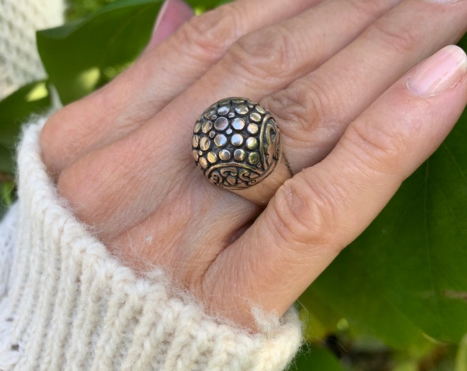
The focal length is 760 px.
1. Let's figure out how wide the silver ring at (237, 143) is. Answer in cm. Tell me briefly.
Best guess: 1.9 centimetres.
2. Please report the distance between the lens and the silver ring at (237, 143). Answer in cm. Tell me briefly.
Close to 16.5 centimetres.
